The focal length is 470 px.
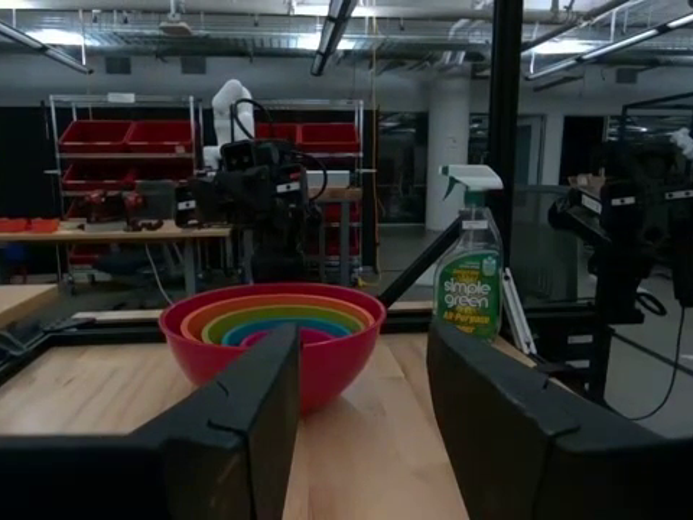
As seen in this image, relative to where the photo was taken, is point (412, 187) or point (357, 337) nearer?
point (357, 337)

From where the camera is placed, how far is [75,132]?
385.2 centimetres

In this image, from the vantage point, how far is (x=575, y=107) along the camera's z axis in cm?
527.1

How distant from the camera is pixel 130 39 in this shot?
463.0 centimetres

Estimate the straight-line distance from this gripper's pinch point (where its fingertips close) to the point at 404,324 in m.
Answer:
0.692

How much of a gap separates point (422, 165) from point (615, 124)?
87.56 inches

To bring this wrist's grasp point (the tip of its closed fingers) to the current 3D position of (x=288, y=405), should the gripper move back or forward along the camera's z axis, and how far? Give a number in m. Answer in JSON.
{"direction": "back", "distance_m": 0.027}

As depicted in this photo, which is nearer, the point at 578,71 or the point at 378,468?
the point at 378,468

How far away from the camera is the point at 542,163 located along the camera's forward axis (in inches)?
207.88

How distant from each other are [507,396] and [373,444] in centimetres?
42.2

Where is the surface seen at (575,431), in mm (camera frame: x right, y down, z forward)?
(30, 22, 61)

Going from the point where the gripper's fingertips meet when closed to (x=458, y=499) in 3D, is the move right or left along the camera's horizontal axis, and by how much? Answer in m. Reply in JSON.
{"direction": "right", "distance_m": 0.085}

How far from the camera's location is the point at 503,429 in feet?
0.237

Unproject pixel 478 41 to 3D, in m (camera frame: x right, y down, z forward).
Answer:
(1.360, -2.258, 4.863)

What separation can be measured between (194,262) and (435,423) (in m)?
3.038

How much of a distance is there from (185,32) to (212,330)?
4.584m

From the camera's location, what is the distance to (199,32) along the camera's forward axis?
14.600 ft

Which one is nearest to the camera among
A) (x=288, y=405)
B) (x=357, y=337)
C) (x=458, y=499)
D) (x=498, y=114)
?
(x=288, y=405)

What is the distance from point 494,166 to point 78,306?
3.401m

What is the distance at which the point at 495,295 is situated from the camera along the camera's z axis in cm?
71.1

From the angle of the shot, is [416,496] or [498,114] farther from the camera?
[498,114]

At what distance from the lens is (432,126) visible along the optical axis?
521.6 centimetres

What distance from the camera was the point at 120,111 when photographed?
4586mm

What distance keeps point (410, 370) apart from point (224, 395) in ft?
1.931

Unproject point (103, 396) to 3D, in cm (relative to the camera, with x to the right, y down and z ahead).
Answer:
(-29.5, 16.6, 55.3)

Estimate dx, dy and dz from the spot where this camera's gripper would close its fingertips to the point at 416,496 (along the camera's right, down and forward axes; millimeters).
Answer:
(51, 177, 279)

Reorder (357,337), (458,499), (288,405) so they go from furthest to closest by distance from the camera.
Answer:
(357,337) > (458,499) > (288,405)
